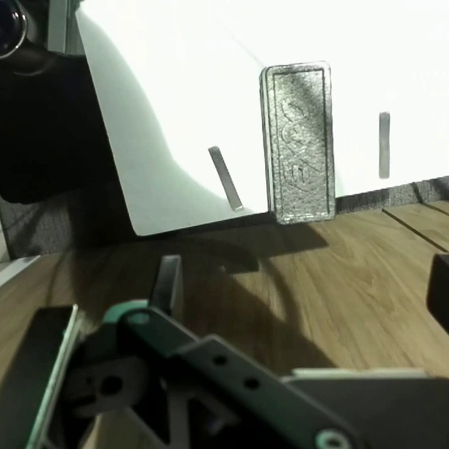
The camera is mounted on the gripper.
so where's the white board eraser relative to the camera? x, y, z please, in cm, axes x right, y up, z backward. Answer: (6.0, 6.2, -36.2)
